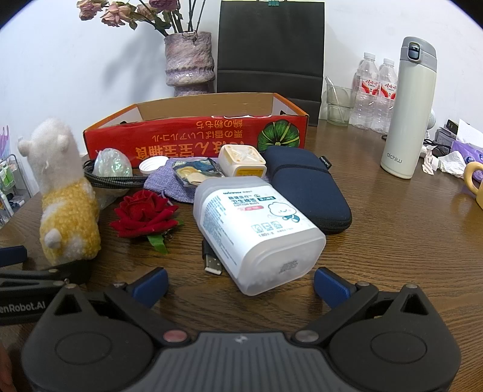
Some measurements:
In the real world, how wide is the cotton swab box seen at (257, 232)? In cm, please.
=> 6.3cm
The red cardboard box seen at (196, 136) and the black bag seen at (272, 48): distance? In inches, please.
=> 13.3in
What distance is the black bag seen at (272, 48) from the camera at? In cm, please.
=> 40.8cm
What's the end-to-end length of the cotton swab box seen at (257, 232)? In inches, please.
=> 3.6in
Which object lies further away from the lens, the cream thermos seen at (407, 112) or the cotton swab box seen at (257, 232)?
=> the cream thermos
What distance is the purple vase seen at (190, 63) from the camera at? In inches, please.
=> 17.5in
